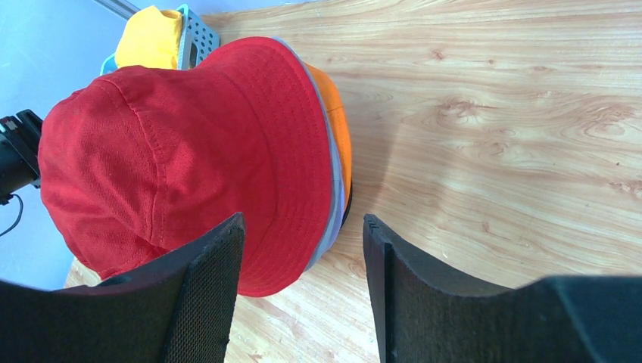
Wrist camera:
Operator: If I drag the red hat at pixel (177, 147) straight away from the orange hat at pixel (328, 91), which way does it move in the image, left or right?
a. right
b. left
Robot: b
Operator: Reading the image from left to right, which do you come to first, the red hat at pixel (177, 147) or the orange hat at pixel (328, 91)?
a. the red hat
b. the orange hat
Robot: a
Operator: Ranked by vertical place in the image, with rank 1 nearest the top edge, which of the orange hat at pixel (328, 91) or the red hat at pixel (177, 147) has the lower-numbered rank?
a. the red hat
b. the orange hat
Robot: b
